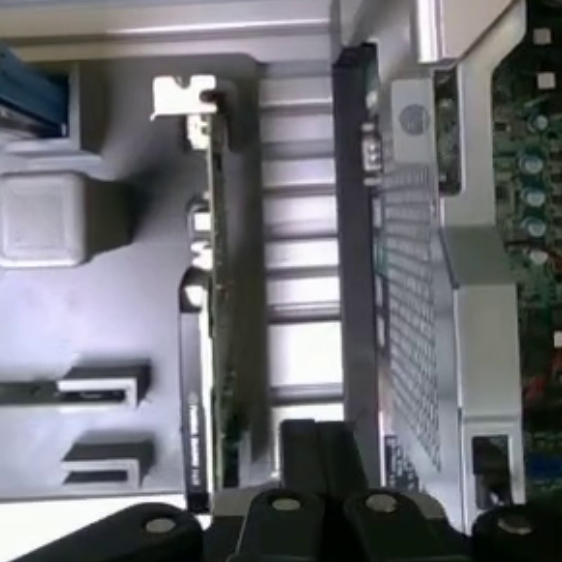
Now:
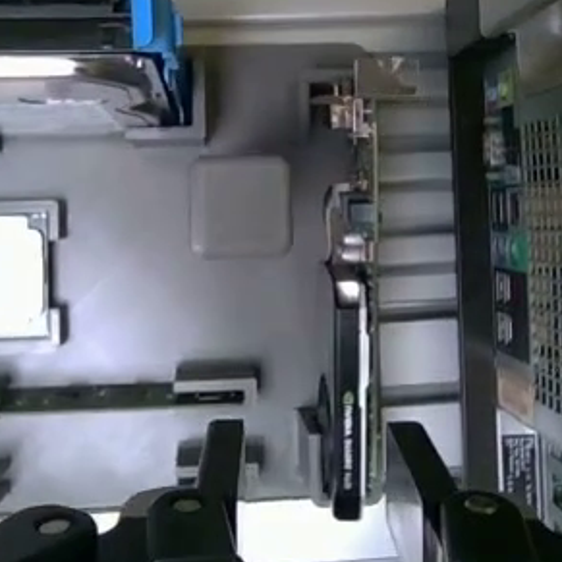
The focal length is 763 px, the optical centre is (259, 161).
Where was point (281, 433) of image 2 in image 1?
[172, 431]
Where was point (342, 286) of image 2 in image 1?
[188, 291]
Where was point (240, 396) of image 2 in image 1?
[122, 395]
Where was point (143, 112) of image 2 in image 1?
[5, 128]
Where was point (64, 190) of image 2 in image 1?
out of view
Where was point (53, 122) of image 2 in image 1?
out of view
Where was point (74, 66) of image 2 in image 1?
out of view
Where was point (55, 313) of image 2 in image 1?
out of view
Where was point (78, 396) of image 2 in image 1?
out of view
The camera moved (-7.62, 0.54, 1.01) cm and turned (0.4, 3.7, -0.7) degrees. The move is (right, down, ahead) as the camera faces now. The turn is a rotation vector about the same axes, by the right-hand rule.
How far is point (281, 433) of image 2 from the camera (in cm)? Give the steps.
In image 1: (172, 431)
Lens distortion: small
Without the rotation = (172, 431) rotated by (-0.4, -3.7, 0.7) degrees = (118, 438)
Parallax in x = 118 - 281 = -163 px
Pixels from centre = 118 - 259 = -141 px
Depth = (focal length · move right - pixels from centre · move ahead) / parallax = (763 · (-7.62) - (-141) · 1.01) / (-163) = (-5814.06 - (-142.41)) / (-163) = -5671.65 / (-163) = 34.8 cm
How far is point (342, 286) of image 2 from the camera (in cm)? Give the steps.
In image 1: (188, 291)
Lens distortion: small
Without the rotation = (188, 291) rotated by (-0.4, -3.7, 0.7) degrees = (136, 296)
Parallax in x = 136 - 342 = -206 px
Pixels from centre = 136 - 259 = -123 px
Depth = (focal length · move right - pixels from centre · move ahead) / parallax = (763 · (-7.62) - (-123) · 1.01) / (-206) = (-5814.06 - (-124.23)) / (-206) = -5689.83 / (-206) = 27.6 cm
